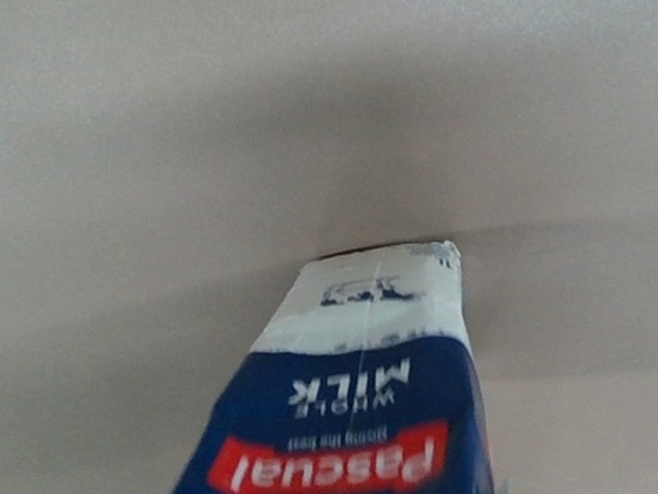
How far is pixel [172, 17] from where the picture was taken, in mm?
Roughly 285 mm.

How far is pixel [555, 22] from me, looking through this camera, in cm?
It's 25.5 cm away.

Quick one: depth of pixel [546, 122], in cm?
Looks like 26.8 cm.

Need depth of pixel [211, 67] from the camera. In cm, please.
Close to 28.9 cm.

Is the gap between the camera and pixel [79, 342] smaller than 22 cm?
No.

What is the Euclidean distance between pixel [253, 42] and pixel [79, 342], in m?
Around 0.180 m.

